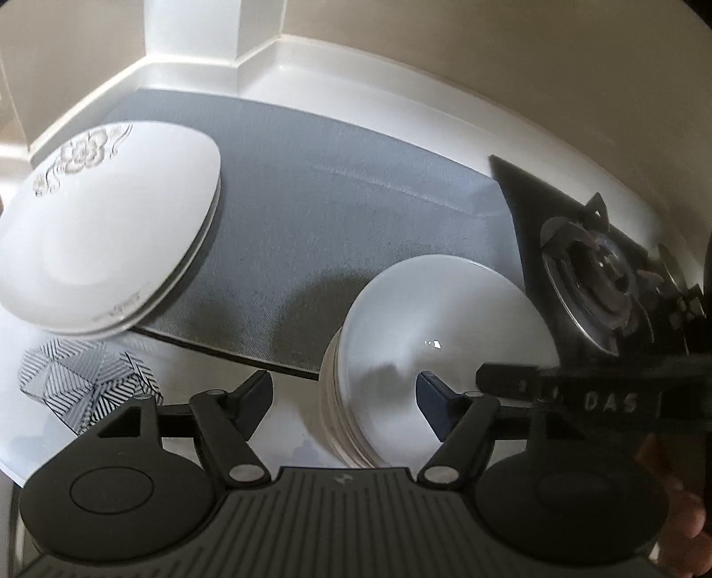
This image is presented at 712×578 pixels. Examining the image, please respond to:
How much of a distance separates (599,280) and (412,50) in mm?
411

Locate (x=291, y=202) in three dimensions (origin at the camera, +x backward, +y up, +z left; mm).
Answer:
(-290, 93, 50)

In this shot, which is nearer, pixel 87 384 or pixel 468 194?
pixel 87 384

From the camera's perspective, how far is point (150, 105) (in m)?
0.302

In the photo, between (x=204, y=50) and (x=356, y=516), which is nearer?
(x=356, y=516)

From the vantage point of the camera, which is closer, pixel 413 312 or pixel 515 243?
pixel 413 312

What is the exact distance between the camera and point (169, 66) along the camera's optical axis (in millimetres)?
315

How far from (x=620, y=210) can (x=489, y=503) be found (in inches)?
27.93

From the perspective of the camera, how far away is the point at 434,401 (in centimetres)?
12.1

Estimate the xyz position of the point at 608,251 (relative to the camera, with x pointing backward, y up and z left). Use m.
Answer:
(-0.327, 0.069, -0.336)

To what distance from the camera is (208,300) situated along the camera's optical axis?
230 millimetres

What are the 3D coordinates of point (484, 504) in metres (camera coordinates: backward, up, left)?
(-0.050, -0.037, -0.026)

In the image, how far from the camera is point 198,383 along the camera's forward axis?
7.87 inches

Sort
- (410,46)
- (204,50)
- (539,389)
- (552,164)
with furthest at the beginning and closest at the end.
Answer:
1. (552,164)
2. (410,46)
3. (204,50)
4. (539,389)

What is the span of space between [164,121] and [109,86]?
10.6 centimetres

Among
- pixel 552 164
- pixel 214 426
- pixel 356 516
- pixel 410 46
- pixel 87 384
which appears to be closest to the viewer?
pixel 356 516

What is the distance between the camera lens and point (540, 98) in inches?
15.41

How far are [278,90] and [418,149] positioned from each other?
21.6 centimetres

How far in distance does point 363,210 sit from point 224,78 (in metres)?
0.268

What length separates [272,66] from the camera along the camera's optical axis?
41.5 cm

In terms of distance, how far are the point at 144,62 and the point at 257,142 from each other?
0.238 m

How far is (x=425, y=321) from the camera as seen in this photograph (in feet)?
0.617

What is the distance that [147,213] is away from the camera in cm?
22.4
